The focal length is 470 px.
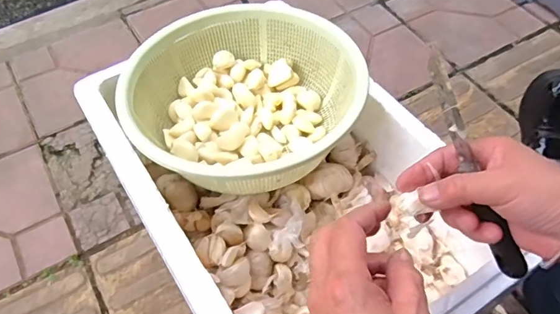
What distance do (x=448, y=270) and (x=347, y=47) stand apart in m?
0.262

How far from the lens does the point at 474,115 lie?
1.051 m

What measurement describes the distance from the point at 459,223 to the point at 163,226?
0.252 meters

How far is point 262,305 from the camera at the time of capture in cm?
49.2

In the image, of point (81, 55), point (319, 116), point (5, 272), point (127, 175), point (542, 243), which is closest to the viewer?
point (542, 243)

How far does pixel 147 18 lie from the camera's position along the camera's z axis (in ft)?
4.064

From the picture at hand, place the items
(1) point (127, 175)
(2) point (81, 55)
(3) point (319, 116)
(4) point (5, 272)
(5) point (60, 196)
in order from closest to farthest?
(1) point (127, 175) < (3) point (319, 116) < (4) point (5, 272) < (5) point (60, 196) < (2) point (81, 55)

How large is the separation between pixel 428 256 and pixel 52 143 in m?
0.815

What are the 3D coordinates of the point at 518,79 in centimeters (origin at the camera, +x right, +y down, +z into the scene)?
(54.7, -17.9, 109.9)

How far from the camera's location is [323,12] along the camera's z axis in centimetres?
126.3

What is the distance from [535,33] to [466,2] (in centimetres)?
19.1

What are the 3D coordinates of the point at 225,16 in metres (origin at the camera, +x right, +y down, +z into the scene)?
(-0.064, -0.167, 0.561)

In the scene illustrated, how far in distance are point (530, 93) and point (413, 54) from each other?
1.303ft

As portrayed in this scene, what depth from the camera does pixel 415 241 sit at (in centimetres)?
51.6

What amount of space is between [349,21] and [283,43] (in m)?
0.718

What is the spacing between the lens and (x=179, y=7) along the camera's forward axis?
1.259m

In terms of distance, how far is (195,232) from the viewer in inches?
20.25

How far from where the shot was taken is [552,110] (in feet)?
2.604

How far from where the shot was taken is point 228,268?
465 mm

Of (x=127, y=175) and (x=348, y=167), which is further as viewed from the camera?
(x=348, y=167)

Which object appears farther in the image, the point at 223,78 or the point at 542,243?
the point at 223,78

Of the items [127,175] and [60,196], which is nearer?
[127,175]

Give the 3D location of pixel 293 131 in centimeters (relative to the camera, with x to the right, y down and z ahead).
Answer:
(1.6, -2.9, 53.9)
